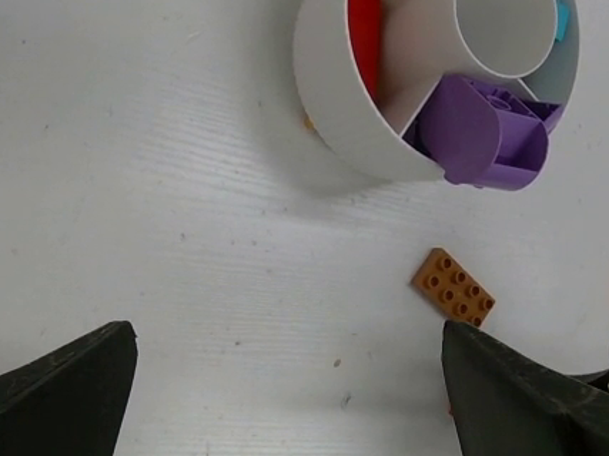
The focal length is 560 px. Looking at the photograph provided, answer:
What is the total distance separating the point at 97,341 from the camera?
12.6 centimetres

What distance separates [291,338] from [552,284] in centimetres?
22.2

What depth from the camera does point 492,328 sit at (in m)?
0.416

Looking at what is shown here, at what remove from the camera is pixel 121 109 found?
31.8 cm

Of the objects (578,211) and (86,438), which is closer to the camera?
(86,438)

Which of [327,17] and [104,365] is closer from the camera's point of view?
[104,365]

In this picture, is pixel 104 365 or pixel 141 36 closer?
pixel 104 365

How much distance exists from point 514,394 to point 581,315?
0.404 metres

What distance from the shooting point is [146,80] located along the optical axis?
1.060ft

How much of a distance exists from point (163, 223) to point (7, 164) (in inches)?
3.37

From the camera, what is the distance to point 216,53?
13.31 inches

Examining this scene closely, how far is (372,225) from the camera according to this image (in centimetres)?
37.7

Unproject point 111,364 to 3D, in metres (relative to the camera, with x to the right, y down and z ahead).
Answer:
(-0.046, 0.033, 0.132)

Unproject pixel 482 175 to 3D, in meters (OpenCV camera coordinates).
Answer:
(0.081, -0.023, 0.255)

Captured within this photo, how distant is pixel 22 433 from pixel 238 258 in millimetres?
253

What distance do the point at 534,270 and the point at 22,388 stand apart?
405 mm

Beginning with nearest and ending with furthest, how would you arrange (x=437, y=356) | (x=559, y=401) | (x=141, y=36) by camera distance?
(x=559, y=401) < (x=141, y=36) < (x=437, y=356)

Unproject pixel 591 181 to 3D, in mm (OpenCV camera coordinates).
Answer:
(232, -37, 452)

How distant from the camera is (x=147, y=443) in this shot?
0.321 metres

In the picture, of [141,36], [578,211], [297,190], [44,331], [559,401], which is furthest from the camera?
[578,211]

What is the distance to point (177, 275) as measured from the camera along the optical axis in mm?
329

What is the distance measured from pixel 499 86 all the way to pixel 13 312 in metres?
0.283

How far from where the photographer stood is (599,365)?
45.8 cm
